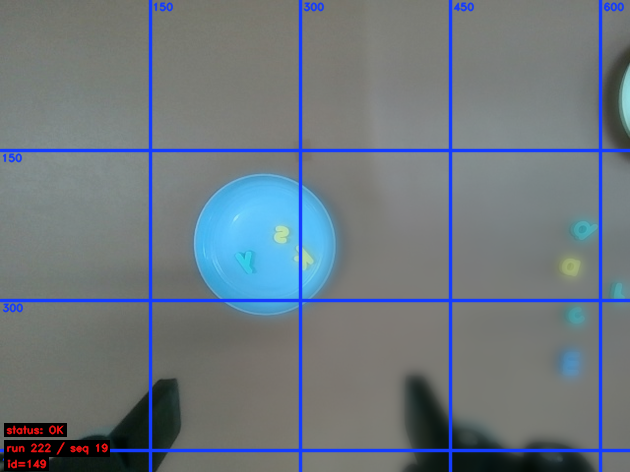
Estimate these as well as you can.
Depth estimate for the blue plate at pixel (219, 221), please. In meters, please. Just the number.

0.540

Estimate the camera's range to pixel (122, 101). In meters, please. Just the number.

0.541

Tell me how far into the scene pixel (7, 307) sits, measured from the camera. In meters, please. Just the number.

0.573

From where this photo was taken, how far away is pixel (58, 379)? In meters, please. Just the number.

0.582

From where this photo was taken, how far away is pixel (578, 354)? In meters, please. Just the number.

0.555

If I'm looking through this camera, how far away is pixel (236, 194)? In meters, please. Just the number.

0.536

